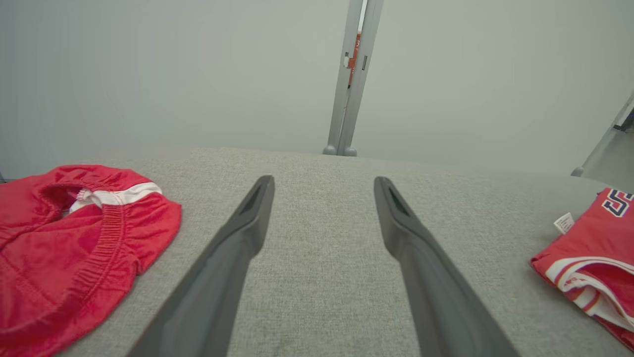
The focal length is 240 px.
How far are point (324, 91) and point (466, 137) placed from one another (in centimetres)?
48.9

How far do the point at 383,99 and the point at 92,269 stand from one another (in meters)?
0.678

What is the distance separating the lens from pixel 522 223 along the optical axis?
0.296 metres

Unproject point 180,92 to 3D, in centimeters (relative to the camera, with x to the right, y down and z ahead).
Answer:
(-35.2, -20.1, 61.6)

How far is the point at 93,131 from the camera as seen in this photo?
0.640 meters

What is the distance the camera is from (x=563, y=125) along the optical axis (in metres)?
0.787

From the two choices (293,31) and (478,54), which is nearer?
(293,31)

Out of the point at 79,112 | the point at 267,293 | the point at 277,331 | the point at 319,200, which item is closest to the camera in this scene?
the point at 277,331

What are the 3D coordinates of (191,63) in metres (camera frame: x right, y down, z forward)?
(-0.306, -0.262, 0.584)

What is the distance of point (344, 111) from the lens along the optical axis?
690mm

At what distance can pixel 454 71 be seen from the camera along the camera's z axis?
0.657m

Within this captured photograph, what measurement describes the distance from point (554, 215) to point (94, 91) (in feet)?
3.178

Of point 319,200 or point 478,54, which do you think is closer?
point 319,200

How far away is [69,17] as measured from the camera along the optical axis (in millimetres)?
503

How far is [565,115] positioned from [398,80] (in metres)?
0.617

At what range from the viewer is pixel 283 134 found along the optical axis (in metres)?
0.704

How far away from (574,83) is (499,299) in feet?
2.981

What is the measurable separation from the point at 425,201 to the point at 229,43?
554 mm

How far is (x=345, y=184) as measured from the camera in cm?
32.4

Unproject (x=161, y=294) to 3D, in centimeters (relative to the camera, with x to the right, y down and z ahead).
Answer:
(-11.4, 9.1, 17.4)

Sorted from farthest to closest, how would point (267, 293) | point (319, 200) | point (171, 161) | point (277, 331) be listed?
point (171, 161), point (319, 200), point (267, 293), point (277, 331)

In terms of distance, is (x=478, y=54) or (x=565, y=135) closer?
(x=478, y=54)

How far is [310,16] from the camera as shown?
55.7 centimetres
